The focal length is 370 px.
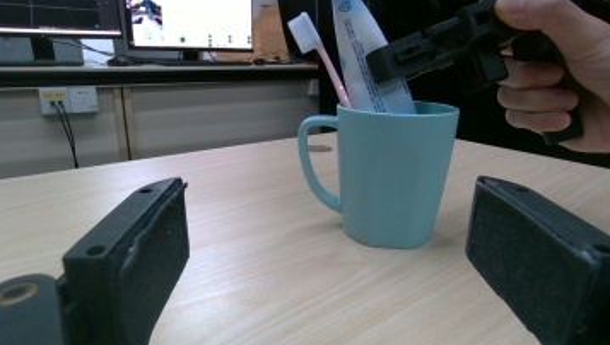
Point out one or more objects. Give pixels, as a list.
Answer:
- pink toothbrush (334, 74)

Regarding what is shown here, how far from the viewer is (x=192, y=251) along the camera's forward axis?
0.27 metres

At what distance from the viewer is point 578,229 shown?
73 millimetres

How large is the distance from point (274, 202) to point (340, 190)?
97 mm

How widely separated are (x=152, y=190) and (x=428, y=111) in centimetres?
25.5

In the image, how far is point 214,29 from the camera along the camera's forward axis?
1764mm

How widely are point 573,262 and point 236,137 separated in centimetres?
169.3

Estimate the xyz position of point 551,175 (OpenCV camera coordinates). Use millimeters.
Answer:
(301, 3, 462)

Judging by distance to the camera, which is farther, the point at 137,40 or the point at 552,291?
the point at 137,40

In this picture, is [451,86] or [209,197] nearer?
[209,197]

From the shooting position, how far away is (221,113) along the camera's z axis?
162.7 centimetres

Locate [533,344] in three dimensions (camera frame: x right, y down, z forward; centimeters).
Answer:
(11.4, 8.6, 18.7)

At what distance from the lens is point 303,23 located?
0.883ft

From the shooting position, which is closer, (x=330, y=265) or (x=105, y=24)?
(x=330, y=265)

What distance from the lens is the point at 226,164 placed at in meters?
0.48

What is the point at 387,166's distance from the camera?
254 millimetres

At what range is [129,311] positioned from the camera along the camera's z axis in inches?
2.53

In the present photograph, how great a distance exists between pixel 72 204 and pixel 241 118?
1382 millimetres
